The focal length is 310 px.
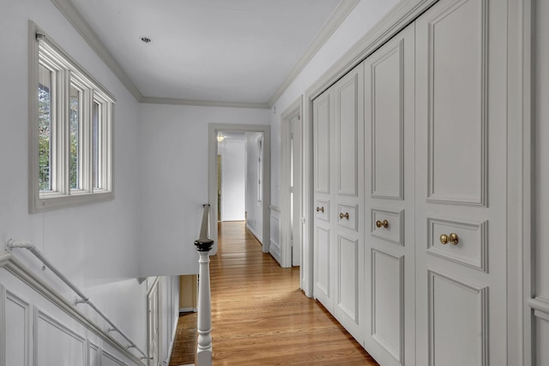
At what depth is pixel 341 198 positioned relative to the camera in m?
2.42

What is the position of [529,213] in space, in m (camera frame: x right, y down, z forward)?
(0.82, 0.10, 0.99)

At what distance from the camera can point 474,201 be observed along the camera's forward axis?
3.94 ft

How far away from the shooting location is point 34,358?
1740 millimetres

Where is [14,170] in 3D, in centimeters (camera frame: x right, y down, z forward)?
(-144, -7, 170)

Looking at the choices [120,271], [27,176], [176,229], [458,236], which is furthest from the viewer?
[176,229]

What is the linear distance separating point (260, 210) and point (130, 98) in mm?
3097

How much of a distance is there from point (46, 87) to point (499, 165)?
9.50 feet

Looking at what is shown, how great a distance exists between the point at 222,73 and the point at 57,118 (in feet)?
6.32

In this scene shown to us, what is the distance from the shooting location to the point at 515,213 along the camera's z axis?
1033mm

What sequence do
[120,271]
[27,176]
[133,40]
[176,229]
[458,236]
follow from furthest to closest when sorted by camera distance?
[176,229], [120,271], [133,40], [27,176], [458,236]

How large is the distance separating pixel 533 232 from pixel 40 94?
2.93m

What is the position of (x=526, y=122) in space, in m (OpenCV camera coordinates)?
(0.82, -0.20, 1.00)

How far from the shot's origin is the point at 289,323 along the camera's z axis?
2508mm

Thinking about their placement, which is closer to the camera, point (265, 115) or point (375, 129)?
point (375, 129)

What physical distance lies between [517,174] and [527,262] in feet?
0.95

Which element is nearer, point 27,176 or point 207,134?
point 27,176

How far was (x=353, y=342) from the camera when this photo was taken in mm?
2197

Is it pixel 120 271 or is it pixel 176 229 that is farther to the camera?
pixel 176 229

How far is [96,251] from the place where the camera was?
290 cm

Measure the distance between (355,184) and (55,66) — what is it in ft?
7.91

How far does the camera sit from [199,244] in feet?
5.80

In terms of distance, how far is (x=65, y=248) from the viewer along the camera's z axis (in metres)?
2.27
